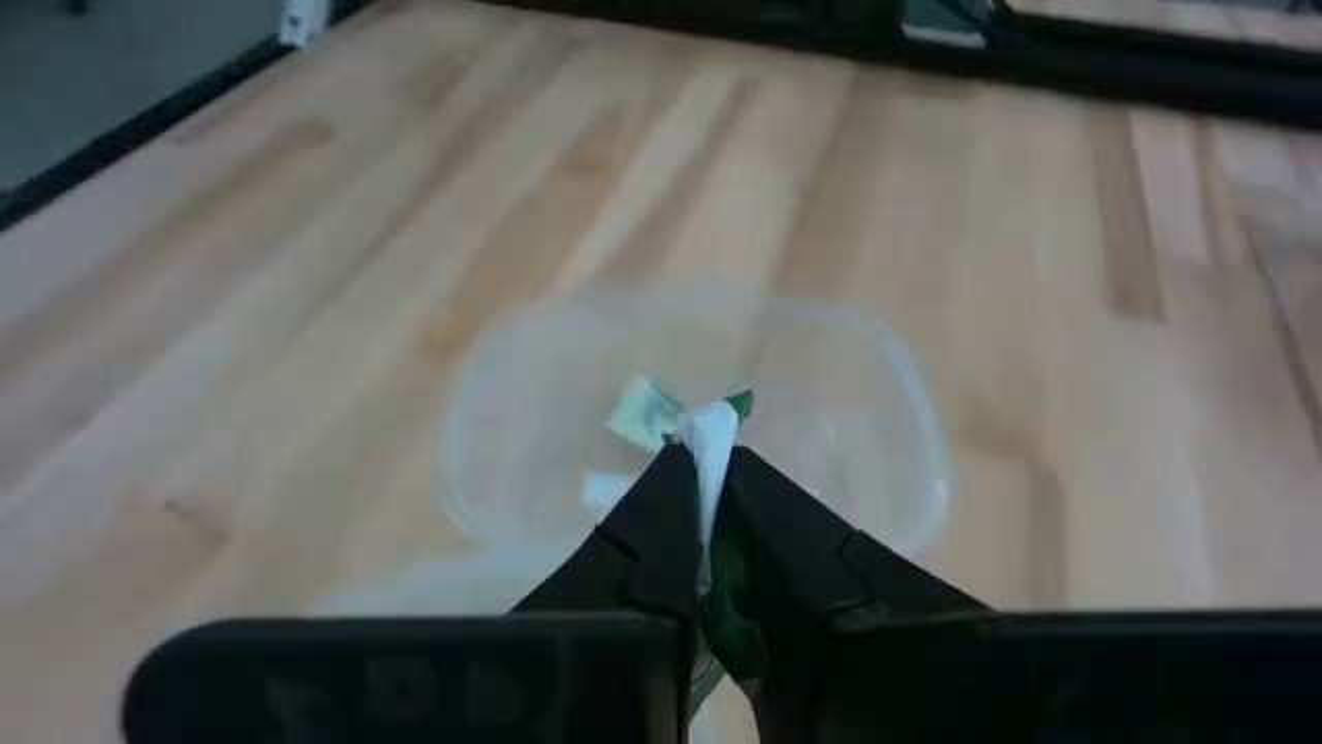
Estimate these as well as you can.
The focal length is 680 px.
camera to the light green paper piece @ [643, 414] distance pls Roughly 25.9 centimetres.
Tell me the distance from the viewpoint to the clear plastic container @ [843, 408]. Roughly 26.0 centimetres.
